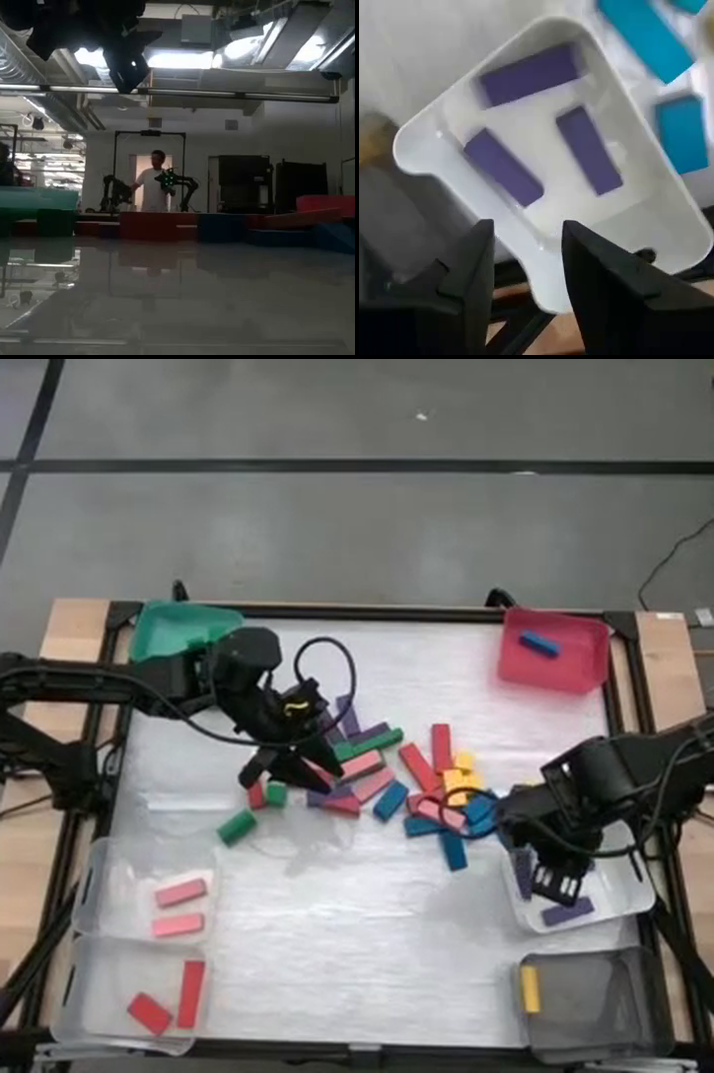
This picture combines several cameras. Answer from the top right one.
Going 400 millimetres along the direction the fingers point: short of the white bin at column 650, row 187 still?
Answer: no
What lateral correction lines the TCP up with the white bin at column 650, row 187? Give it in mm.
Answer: right by 121
